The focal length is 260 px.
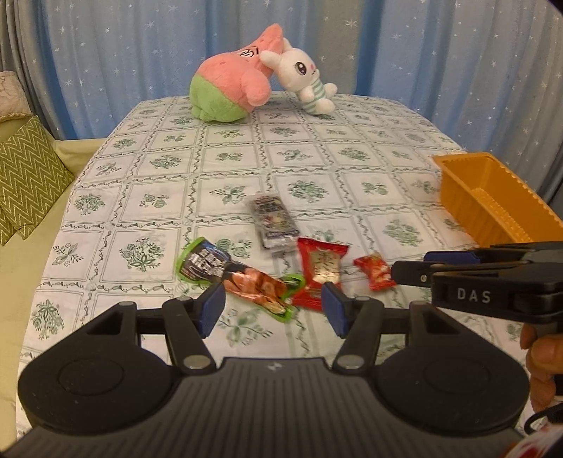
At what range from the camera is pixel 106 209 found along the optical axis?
29.0 cm

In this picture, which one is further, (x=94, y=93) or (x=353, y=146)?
(x=94, y=93)

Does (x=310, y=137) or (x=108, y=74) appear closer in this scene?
(x=310, y=137)

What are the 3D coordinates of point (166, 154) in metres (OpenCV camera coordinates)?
(-0.170, -0.108, 0.383)

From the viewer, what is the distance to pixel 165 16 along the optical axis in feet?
1.906

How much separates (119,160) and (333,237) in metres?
0.347

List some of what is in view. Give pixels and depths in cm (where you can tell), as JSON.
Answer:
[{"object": "silver packet", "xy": [274, 220], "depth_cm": 26.6}, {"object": "red square packet", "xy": [322, 270], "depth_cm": 21.5}, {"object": "green zigzag cushion", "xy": [28, 180]}, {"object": "orange tray", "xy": [493, 197], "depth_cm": 35.8}, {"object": "small red candy packet", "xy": [375, 273], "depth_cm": 22.6}, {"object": "long green-edged packet", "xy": [243, 280], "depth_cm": 21.0}]

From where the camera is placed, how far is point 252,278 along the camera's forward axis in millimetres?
210

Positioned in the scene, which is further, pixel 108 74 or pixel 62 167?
pixel 62 167

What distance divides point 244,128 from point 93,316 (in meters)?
0.391

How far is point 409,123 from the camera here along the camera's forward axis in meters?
0.554

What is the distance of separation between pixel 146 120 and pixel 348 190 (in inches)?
17.21

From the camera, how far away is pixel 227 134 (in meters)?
0.438

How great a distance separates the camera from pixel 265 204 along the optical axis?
0.282m

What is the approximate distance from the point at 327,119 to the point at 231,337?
464 millimetres

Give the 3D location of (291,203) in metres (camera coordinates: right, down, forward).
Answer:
(0.020, -0.023, 0.318)

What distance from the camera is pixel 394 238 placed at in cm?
28.3

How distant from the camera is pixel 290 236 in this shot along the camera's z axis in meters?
0.254
